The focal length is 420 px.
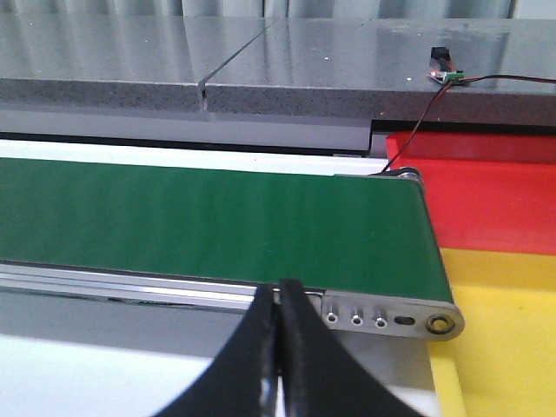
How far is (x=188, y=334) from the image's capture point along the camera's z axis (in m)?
0.315

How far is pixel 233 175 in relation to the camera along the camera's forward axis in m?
0.383

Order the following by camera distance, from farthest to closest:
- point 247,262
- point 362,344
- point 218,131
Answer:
point 218,131 > point 362,344 > point 247,262

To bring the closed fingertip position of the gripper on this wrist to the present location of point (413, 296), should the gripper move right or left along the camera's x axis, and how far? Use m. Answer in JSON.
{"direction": "right", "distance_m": 0.076}

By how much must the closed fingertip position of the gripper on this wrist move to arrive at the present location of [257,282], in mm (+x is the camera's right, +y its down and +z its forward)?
(-15, 20, 145)

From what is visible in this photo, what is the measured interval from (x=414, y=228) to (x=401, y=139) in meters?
0.261

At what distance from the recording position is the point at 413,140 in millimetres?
542

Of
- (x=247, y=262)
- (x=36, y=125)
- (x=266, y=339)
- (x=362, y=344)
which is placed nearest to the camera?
(x=266, y=339)

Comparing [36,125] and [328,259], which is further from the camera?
[36,125]

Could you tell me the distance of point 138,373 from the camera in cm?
28.8

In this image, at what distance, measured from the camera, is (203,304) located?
0.271 metres

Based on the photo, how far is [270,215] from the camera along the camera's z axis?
326 millimetres

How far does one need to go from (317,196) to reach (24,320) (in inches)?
9.74

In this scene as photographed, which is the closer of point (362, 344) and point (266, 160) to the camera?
point (362, 344)

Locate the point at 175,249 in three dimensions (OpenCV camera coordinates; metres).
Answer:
(-0.072, 0.035, 0.292)

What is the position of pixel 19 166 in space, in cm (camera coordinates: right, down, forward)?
(-24.9, -3.1, 40.9)

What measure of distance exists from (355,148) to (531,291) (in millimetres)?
291

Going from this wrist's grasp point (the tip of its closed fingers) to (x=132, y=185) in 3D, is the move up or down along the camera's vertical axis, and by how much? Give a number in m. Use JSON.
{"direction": "up", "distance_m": 0.044}

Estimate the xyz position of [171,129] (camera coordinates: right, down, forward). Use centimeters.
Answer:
(-15.4, -9.9, 60.0)

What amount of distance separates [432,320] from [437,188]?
275 millimetres

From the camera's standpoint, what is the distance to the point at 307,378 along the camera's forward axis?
0.071 meters

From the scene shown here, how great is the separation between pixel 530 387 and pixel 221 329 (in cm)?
20.8

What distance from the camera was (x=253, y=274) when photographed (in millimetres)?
268

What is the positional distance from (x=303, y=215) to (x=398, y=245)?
0.074m

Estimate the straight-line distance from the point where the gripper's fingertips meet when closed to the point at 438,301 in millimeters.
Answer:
157

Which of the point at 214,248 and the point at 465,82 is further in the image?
the point at 465,82

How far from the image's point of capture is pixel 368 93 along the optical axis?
51.7 cm
